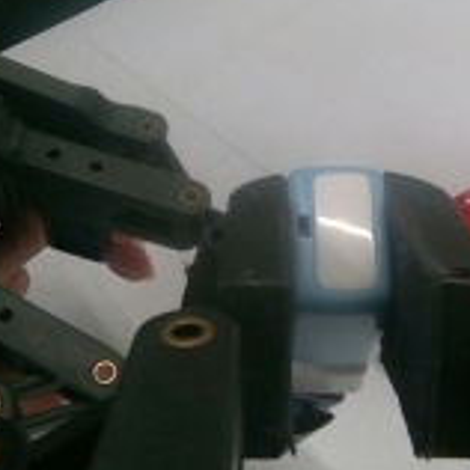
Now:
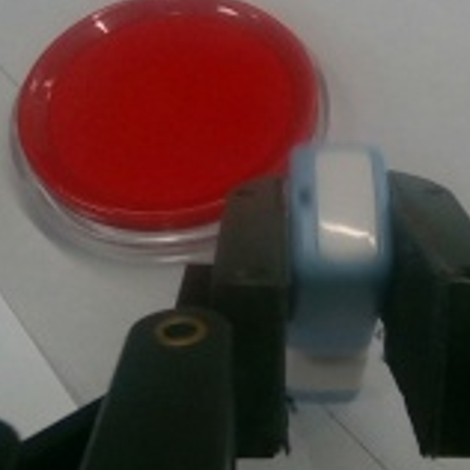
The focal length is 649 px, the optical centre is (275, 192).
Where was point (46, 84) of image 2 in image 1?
hidden
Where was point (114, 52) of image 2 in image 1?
out of view
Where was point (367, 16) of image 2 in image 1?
out of view
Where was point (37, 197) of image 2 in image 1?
hidden
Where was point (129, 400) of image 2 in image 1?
on the gripper
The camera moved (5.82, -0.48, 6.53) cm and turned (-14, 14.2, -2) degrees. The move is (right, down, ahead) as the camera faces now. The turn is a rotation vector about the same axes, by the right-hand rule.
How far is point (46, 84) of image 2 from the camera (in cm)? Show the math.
In image 1: hidden, so can't triangulate
Depth ~ 16.7 cm
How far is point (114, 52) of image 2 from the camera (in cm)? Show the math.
In image 1: out of view, so can't triangulate
Depth ~ 17.5 cm
